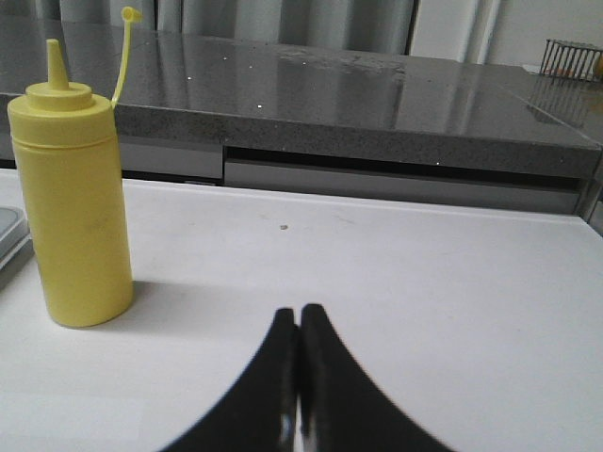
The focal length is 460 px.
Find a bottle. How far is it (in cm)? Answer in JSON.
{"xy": [63, 134], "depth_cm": 28.4}
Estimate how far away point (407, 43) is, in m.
1.100
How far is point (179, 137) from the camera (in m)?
0.554
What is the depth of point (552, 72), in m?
1.019
